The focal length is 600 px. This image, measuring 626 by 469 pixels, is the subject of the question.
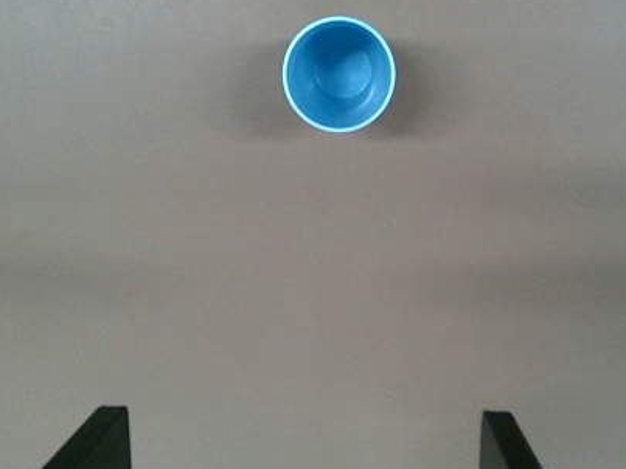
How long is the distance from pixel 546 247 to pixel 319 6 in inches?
11.35

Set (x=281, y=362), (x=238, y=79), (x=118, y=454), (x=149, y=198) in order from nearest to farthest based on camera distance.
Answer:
(x=118, y=454)
(x=238, y=79)
(x=149, y=198)
(x=281, y=362)

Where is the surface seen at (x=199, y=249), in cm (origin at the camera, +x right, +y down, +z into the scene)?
(-10.3, 1.3, 55.7)

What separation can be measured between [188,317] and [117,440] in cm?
43.5

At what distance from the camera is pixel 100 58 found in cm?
51.4

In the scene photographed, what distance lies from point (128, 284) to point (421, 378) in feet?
0.950

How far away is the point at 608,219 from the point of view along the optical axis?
1.690 ft

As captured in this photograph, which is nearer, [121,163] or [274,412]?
[121,163]

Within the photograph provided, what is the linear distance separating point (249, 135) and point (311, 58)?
0.088 m

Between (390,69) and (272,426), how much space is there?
0.373m

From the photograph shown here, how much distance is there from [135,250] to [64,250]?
67 millimetres

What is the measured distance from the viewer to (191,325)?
1.901ft

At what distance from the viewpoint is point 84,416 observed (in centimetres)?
61.9

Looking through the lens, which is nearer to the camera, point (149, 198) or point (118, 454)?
point (118, 454)

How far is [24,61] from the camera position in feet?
1.708

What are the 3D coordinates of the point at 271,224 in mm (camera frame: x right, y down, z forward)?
(-37, -10, 544)

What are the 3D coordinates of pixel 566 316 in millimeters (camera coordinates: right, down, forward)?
(233, 75, 544)

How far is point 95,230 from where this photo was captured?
56.0cm

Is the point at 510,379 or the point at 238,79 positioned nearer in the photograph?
the point at 238,79

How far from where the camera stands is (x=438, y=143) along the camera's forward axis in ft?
1.676

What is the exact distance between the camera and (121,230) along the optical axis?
21.97 inches

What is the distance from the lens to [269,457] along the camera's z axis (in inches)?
24.19

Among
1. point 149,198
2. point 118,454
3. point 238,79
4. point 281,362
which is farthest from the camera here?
point 281,362
